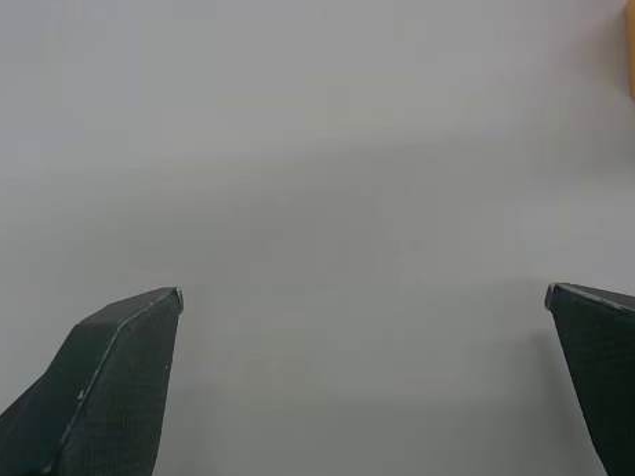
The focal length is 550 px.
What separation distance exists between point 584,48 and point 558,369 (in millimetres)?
80

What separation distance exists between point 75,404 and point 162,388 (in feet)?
0.10

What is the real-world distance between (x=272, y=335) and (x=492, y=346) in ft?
0.14

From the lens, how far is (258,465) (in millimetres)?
95

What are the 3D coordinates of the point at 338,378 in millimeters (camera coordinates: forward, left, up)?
(103, -4, -27)

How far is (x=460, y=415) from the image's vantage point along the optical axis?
9.5 cm

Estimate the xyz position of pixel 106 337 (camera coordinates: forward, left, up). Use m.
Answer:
(0.070, 0.027, -0.013)

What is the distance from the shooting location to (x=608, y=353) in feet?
0.26

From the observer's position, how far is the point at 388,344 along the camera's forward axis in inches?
4.12

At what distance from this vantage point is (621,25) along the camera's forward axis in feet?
0.45

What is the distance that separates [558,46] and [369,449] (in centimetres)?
10.6

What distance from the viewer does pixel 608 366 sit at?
0.262 ft

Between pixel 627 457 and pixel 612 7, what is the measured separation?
11.1 centimetres

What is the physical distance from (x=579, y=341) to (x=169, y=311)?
0.07 metres

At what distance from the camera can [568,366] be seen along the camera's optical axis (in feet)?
0.29

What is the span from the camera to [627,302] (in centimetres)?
8.1

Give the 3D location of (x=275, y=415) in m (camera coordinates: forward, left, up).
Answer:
(0.100, 0.008, -0.033)

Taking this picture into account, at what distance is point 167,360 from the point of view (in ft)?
0.30
